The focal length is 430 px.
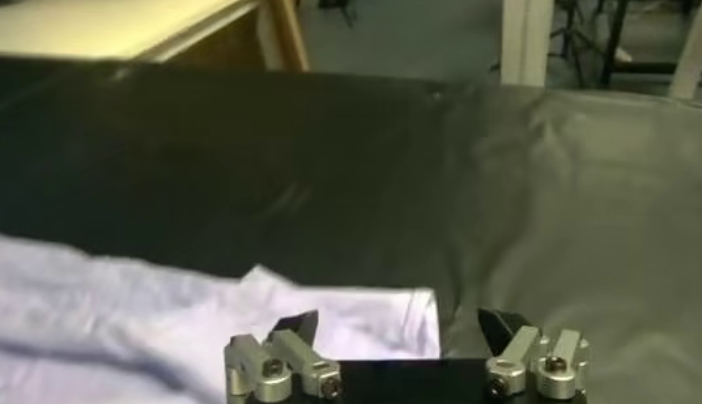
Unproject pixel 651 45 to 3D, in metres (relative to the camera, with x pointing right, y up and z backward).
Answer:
(1.660, 0.866, -2.282)

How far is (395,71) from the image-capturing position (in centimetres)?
252.8

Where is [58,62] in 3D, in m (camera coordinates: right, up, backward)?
(-0.548, 0.261, -0.847)

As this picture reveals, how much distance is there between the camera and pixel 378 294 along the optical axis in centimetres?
28.0

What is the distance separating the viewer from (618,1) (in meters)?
1.747

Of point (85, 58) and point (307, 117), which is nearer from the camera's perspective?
point (307, 117)

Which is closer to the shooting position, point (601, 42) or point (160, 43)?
point (160, 43)

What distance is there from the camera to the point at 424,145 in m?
0.451

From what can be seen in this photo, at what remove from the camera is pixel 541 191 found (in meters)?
0.369

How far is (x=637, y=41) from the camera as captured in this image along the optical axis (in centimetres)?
234.4

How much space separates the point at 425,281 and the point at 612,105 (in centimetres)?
31.0

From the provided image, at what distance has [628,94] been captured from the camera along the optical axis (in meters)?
0.460

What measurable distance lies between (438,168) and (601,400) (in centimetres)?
24.4

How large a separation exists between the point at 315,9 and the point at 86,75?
3169 millimetres

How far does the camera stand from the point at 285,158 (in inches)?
18.62

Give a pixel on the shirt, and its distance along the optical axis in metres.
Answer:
(154, 323), 0.287 metres

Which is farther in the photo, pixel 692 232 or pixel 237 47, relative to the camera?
pixel 237 47

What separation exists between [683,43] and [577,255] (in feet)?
8.791
